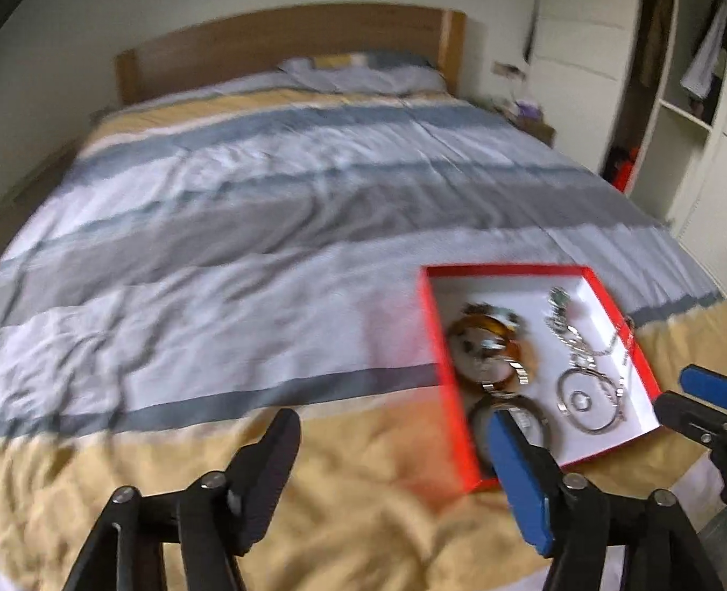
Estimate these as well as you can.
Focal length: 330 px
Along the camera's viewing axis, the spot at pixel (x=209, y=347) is 28cm out.
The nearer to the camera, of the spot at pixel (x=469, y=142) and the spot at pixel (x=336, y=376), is the spot at pixel (x=336, y=376).
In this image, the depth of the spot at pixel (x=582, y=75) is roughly 112cm.
